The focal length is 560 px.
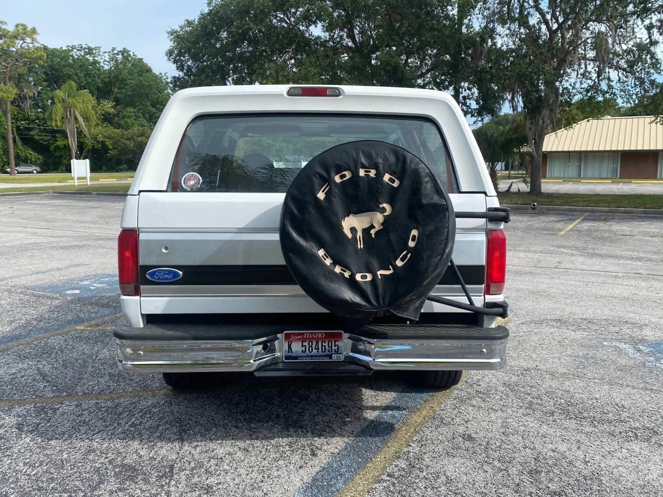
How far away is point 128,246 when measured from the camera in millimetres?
2996

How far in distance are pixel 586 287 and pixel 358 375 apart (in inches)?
208

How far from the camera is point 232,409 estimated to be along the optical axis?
3.66 meters

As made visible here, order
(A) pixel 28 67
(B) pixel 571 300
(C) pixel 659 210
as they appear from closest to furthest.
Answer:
(B) pixel 571 300
(C) pixel 659 210
(A) pixel 28 67

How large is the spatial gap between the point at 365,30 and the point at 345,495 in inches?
857

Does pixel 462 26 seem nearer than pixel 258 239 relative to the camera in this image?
No

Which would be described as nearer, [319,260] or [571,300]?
[319,260]

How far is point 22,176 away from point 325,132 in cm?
5553

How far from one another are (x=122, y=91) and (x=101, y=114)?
7.48 metres

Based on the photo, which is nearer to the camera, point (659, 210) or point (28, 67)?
point (659, 210)

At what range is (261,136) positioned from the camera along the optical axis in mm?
3449

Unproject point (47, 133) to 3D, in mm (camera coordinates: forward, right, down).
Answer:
(70875, -36175, -14617)

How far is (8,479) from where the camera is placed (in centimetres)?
284

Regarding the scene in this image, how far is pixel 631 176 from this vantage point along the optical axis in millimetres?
44656

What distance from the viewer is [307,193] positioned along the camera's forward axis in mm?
2705

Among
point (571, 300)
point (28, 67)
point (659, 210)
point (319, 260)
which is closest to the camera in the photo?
point (319, 260)

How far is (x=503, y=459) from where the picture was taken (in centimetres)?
304

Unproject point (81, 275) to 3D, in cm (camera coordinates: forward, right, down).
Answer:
(815, -365, 39)

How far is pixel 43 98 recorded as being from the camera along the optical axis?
71.9 meters

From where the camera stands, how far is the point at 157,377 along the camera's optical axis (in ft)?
14.1

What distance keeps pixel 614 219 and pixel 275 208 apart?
15539 mm

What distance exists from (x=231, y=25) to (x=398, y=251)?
26057 millimetres

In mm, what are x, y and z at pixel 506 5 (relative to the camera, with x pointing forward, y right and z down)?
(20281, 6362, -8860)
